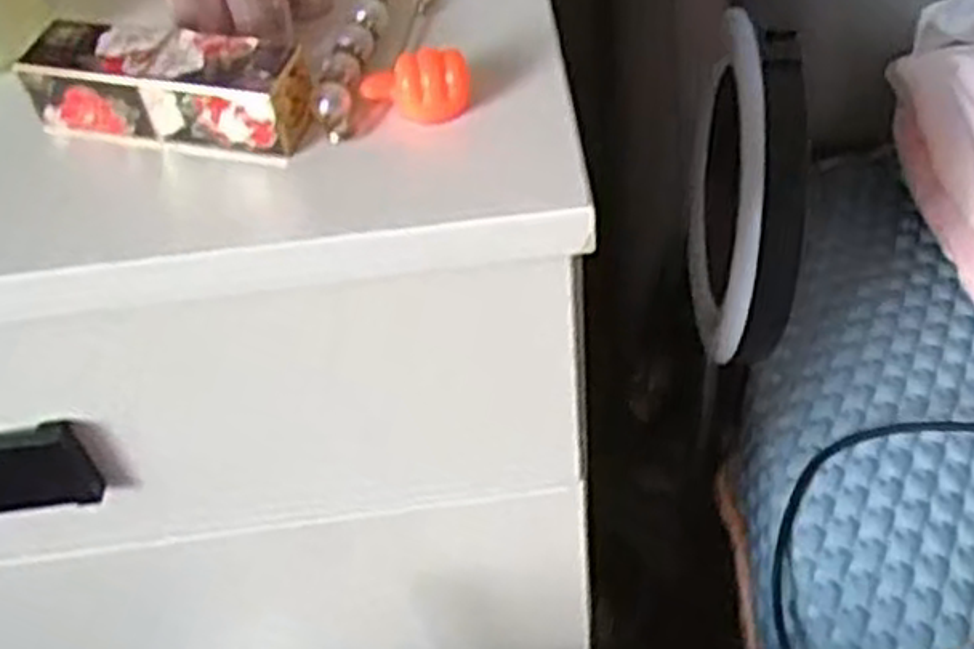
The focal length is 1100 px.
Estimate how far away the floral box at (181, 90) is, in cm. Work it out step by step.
Edge pixels: (13, 69), (311, 107)
Physical size ≈ 8.2 cm
Size in the image = sqrt((311 - 13)^2 + (107 - 69)^2) = 300 px
Distance = focal length * physical size / size in the image = 1100 * 8.2 / 300 = 30.1 cm
